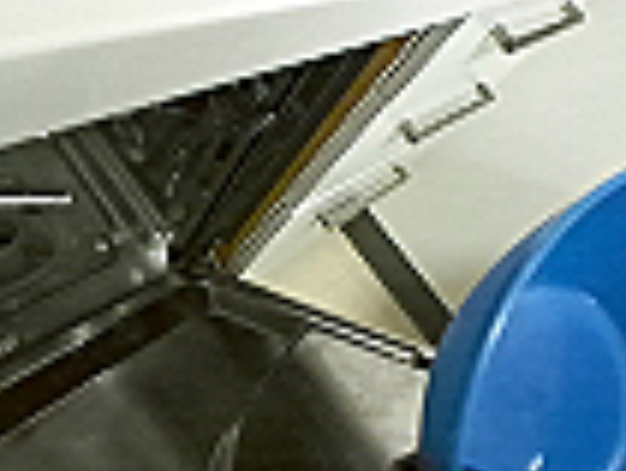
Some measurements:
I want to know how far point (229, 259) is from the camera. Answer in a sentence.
From where the picture was taken, point (229, 259) is about 836 mm away.
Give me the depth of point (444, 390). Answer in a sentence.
Measured from the camera, point (444, 390) is 124 mm away.
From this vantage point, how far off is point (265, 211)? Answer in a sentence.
By my estimate, point (265, 211) is 774 mm from the camera.
